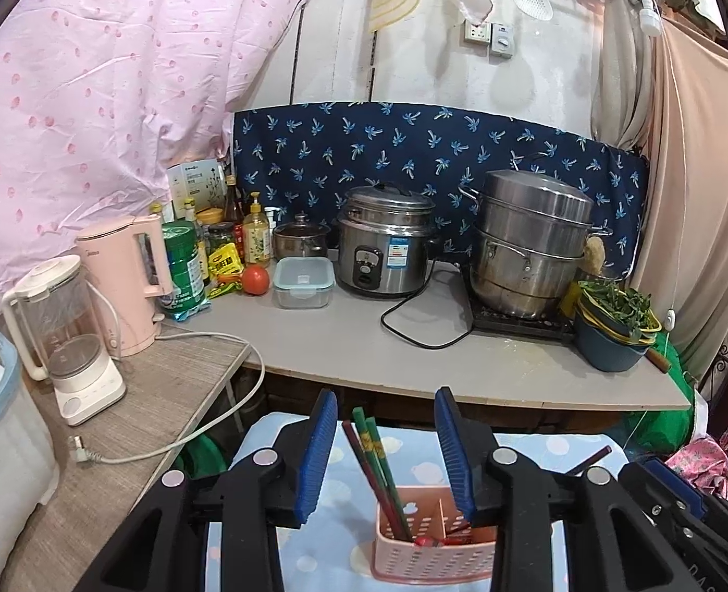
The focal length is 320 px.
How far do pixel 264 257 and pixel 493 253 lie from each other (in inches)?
25.32

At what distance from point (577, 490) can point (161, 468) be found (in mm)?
446

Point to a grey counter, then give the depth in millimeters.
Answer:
[436,354], 631 millimeters

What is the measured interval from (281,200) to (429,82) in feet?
2.171

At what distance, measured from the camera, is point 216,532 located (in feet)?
0.985

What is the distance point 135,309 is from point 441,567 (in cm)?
62.4

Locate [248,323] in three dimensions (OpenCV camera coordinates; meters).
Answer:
(-0.259, 0.060, 0.685)

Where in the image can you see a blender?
(66,338)

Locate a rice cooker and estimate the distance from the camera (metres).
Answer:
(384, 250), 0.753 metres

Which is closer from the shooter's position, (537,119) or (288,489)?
(288,489)

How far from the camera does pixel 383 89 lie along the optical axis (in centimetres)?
92.9

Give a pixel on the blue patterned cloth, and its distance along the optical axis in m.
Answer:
(342,584), 0.258 m

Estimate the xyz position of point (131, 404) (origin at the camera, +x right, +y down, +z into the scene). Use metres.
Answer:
(-0.378, 0.166, 0.392)

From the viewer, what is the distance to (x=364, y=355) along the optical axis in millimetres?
614

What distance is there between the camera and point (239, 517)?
5.4cm

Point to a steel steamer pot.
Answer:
[530,244]

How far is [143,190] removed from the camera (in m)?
0.657

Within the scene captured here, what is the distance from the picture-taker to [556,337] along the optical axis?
67.0 cm

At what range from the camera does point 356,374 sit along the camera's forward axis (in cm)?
56.4

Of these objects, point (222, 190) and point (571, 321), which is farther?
point (222, 190)

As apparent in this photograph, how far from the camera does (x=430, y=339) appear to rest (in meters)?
0.676

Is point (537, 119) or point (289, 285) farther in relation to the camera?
point (537, 119)

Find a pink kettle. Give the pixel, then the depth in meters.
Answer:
(123, 281), 0.460 meters
